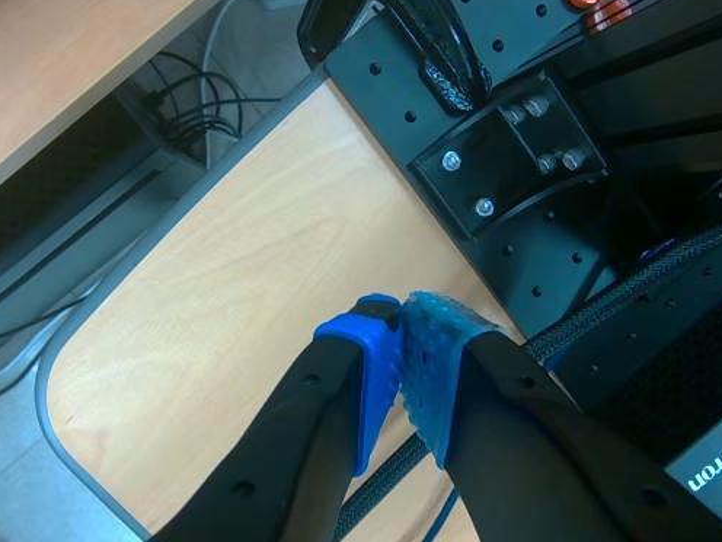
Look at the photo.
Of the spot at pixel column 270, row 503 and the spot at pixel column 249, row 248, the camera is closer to the spot at pixel column 270, row 503.
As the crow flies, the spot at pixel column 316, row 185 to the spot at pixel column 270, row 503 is 25 cm.
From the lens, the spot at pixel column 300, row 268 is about 31 cm away.
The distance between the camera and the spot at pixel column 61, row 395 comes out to 30 cm.
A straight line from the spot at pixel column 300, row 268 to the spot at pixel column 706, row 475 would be 23 cm long.
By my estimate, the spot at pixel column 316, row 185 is 31 cm from the camera.
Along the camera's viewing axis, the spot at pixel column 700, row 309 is 34 cm out.
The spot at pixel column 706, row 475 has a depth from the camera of 28 cm.
